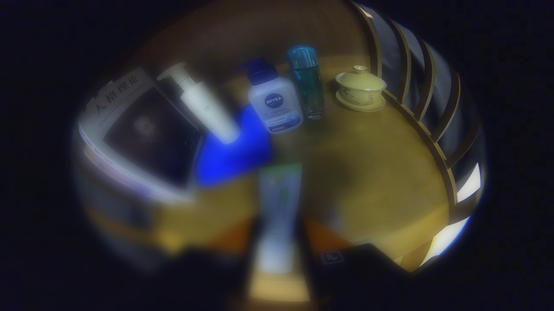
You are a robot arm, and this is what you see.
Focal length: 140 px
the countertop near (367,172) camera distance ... 0.150 meters
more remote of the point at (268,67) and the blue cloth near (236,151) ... the blue cloth near (236,151)
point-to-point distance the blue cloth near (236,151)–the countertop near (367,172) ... 0.180 meters
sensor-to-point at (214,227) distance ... 0.169 meters
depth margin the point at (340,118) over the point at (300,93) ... 0.035 meters
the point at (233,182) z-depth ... 0.199 meters
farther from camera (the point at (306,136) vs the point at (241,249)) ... the point at (306,136)
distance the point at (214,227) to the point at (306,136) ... 0.209 meters
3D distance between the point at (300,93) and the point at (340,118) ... 0.083 meters
